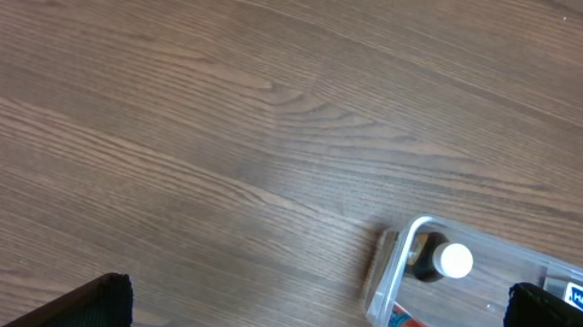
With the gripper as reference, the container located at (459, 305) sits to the right.
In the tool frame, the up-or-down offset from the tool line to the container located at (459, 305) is 11.2 inches down.
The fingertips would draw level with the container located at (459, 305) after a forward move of 10.4 inches.
